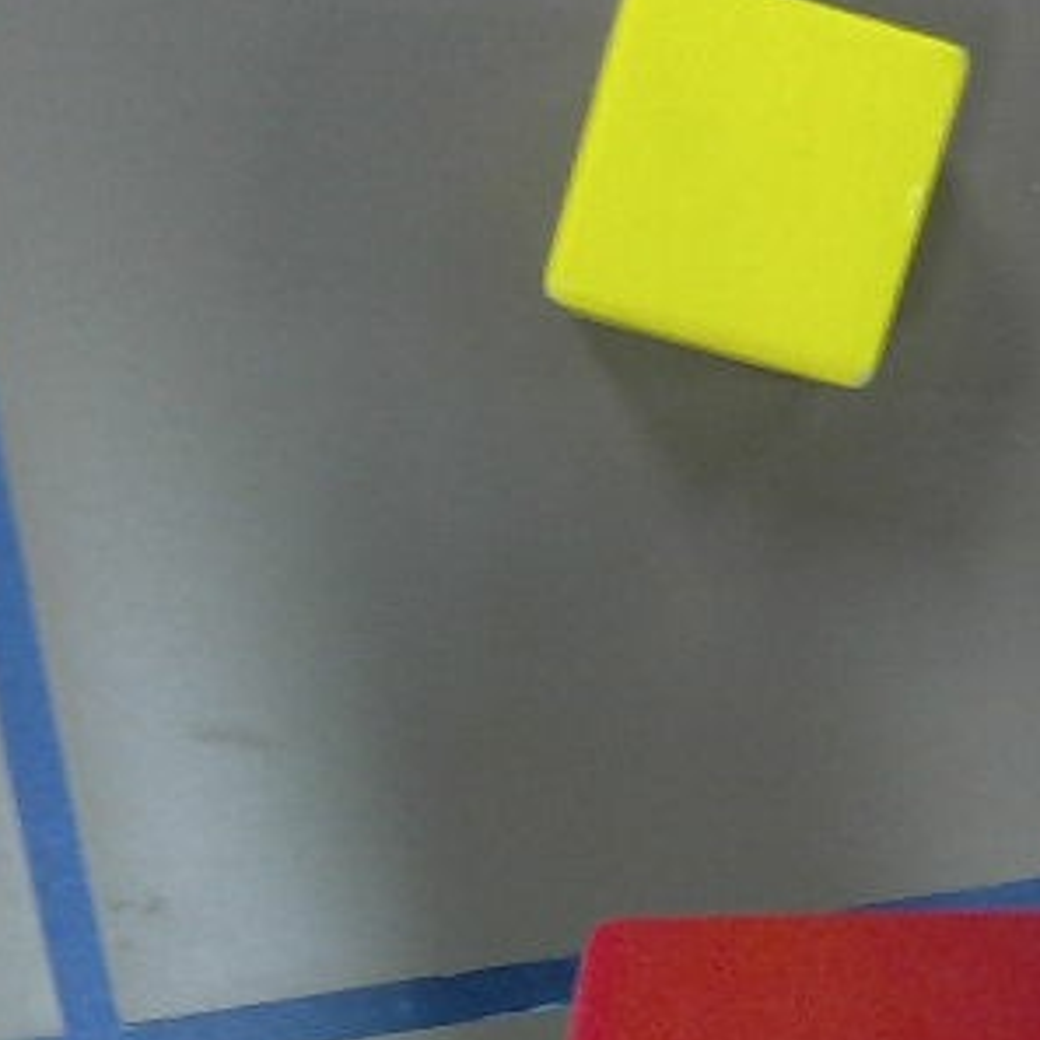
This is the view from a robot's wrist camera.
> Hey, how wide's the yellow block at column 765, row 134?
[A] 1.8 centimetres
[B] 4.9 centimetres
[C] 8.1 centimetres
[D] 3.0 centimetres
B
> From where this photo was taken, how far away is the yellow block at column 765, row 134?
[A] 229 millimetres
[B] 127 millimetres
A
